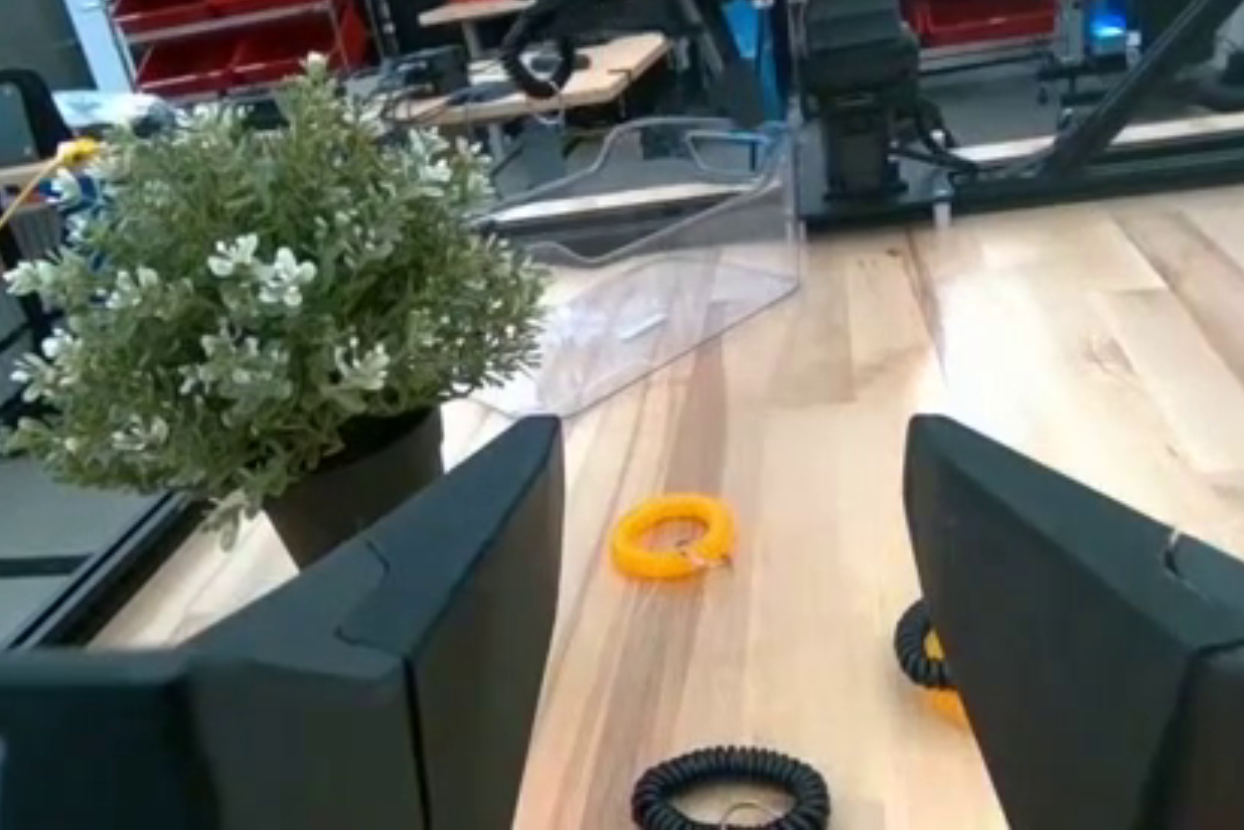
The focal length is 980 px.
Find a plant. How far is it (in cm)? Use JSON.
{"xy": [276, 282], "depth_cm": 31.8}
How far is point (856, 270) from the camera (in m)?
0.69
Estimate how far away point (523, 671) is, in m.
0.09
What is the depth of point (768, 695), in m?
0.35
